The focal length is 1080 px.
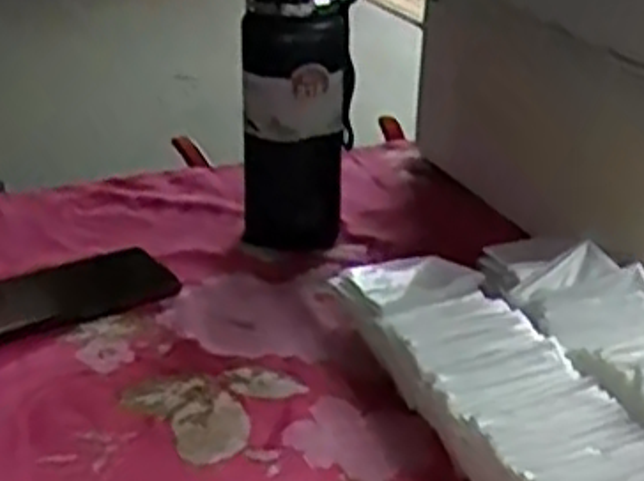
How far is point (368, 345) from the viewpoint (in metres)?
0.71

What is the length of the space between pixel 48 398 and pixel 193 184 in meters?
0.33

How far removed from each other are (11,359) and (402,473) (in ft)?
0.84

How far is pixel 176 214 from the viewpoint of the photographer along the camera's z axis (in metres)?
0.88

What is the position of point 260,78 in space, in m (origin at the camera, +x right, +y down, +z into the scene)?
(-0.044, -0.117, 0.786)

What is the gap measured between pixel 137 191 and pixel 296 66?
19.6cm

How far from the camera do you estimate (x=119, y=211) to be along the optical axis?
0.88 m

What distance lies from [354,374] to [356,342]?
0.04 meters

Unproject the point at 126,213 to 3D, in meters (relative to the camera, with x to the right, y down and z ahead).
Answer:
(-0.159, -0.022, 0.882)

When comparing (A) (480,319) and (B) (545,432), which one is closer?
(B) (545,432)

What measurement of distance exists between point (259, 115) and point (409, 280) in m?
0.18

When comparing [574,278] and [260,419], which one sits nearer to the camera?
[260,419]

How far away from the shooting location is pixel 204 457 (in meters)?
0.61

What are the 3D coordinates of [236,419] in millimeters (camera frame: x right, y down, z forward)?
(-51, 107, 644)

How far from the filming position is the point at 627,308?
690 mm

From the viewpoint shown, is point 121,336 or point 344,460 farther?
point 121,336

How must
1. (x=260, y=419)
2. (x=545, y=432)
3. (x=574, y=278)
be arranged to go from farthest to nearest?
(x=574, y=278) → (x=260, y=419) → (x=545, y=432)

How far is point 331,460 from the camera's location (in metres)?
0.61

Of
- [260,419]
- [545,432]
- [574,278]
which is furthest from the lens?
[574,278]

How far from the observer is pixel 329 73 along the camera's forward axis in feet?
2.55

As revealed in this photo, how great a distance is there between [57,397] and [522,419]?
277mm

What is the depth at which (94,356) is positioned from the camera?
0.69 m

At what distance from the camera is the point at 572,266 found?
2.366ft
